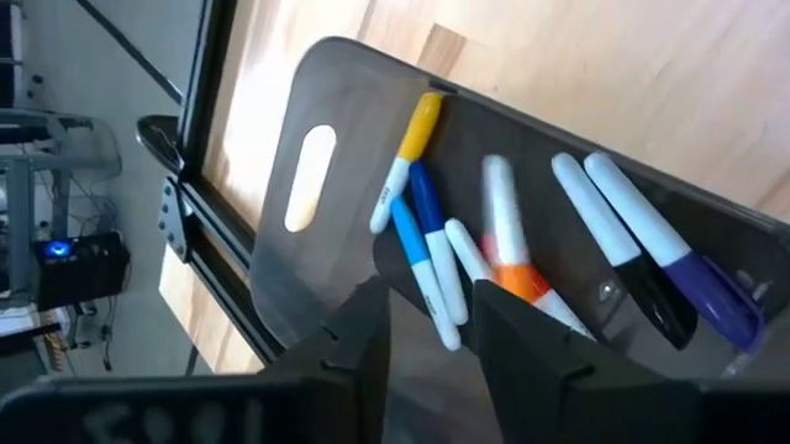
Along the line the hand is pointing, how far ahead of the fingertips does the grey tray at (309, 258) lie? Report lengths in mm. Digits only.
175
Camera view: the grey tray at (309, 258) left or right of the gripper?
left
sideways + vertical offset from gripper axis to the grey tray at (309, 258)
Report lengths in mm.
left by 77, down by 69
